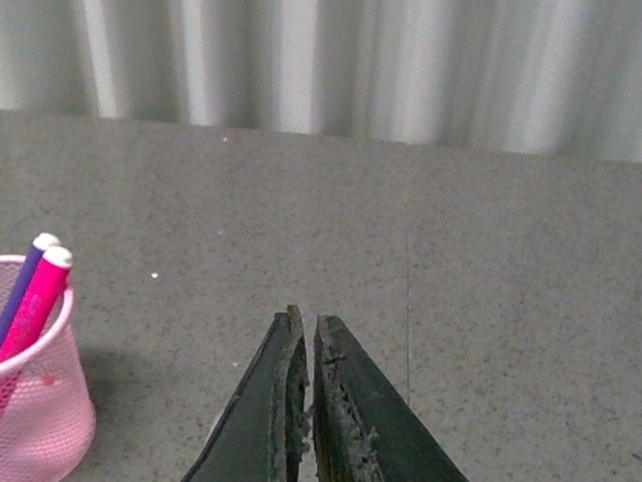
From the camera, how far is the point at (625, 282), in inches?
about 19.4 inches
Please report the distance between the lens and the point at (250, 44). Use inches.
about 26.4 inches
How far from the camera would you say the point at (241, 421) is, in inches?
about 2.9 inches
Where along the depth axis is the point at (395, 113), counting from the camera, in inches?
about 26.9 inches
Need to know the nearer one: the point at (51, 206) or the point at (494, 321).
the point at (494, 321)
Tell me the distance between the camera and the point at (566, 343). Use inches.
about 16.9 inches
